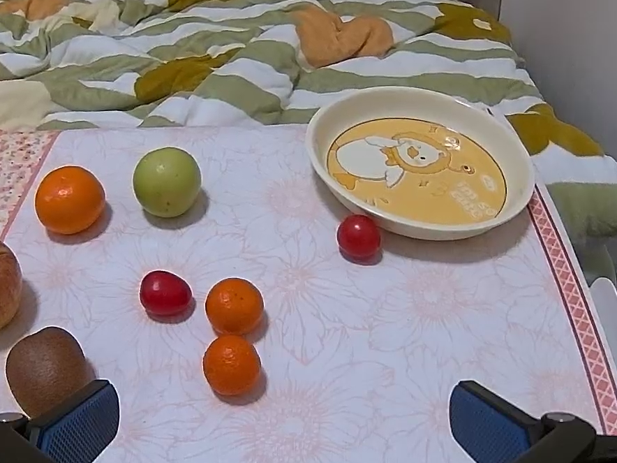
How wide does the hand have to open to take the green apple at 166,177?
=> 5.3 centimetres
Estimate how far from the lens the kiwi at 46,366 is.
=> 28.2 centimetres
